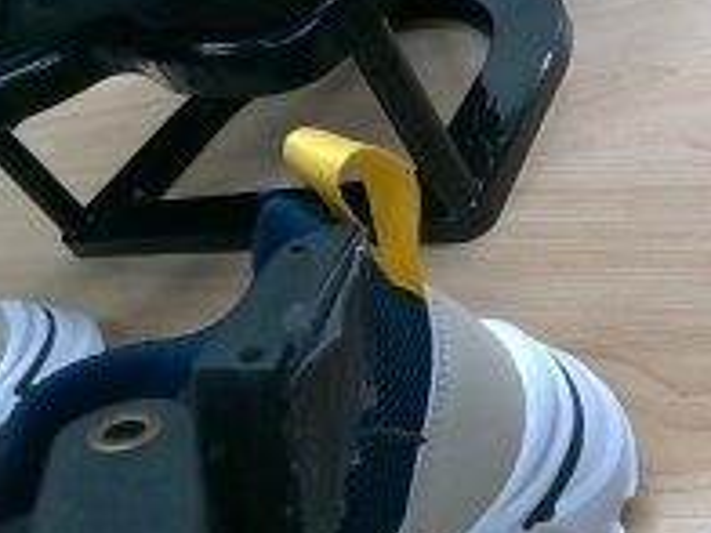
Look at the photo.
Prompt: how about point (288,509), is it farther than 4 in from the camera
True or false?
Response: False.

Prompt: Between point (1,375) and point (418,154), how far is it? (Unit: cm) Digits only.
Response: 17.7

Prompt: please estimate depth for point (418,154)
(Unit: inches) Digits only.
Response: 11.2

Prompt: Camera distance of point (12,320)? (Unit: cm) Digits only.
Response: 33.8

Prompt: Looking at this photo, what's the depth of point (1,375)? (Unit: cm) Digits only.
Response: 32.4

